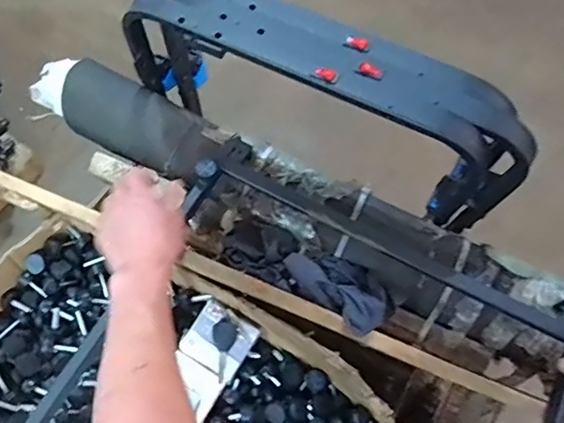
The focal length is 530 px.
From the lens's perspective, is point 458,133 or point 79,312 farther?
point 79,312

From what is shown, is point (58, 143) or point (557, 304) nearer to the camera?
point (557, 304)

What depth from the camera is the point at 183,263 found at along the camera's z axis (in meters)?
0.690

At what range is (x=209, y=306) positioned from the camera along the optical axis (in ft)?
2.377

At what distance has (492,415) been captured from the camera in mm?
826

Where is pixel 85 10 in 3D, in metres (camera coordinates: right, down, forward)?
(-0.763, -0.784, 1.950)

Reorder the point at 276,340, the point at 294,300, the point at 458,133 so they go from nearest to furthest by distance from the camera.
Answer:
the point at 458,133 → the point at 294,300 → the point at 276,340

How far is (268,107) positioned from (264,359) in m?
1.339

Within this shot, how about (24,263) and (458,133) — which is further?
(24,263)

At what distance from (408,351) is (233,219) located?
281mm

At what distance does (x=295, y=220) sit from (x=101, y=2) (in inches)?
65.55

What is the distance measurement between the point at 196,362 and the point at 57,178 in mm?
1028

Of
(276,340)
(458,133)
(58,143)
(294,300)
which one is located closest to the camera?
(458,133)

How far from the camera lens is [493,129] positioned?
0.582 meters

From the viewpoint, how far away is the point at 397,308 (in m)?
0.728

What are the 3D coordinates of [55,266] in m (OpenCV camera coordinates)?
(-0.340, 0.083, 0.747)

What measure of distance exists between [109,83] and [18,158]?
90.9 centimetres

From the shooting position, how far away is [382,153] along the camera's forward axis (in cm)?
176.5

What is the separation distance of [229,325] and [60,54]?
5.382 feet

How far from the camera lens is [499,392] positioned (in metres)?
0.661

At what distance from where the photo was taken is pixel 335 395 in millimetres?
738

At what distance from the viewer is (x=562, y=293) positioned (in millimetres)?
706

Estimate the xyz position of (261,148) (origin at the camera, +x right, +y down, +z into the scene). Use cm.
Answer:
(-3.3, -9.1, 76.5)
